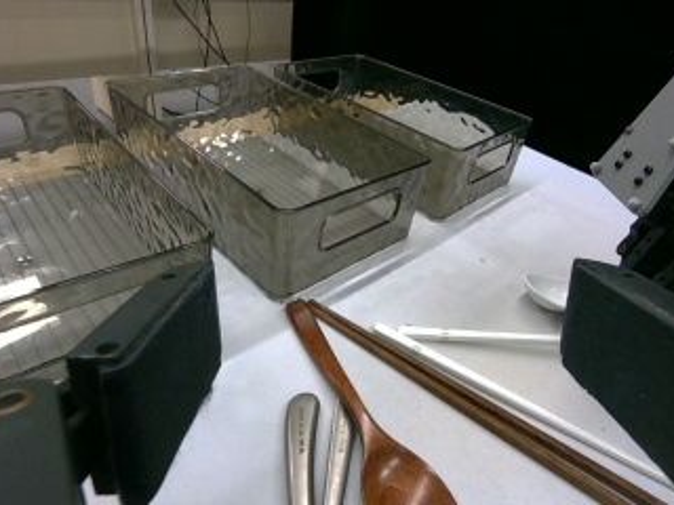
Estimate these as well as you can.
<question>Calculate the distance from the spot at pixel column 45, row 211 to the spot at pixel column 144, row 409. I need it in centimeters.</question>
<answer>37.0</answer>
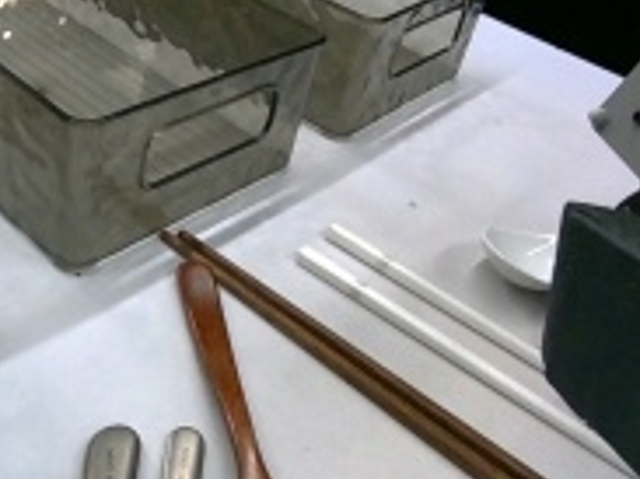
<question>Calculate the distance from the spot at pixel column 64, row 190 to the spot at pixel column 610, row 236. I need it in centimeters.</question>
<answer>23.3</answer>
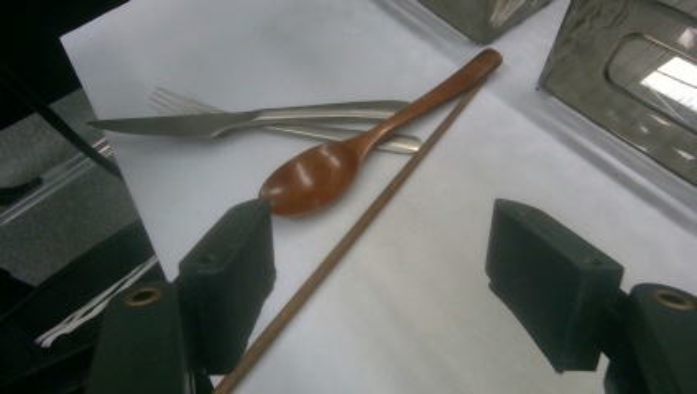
<question>Calculate the distance from the spot at pixel column 160, row 309 to the spot at pixel column 41, row 312. I need it in centimeters.</question>
<answer>40.4</answer>
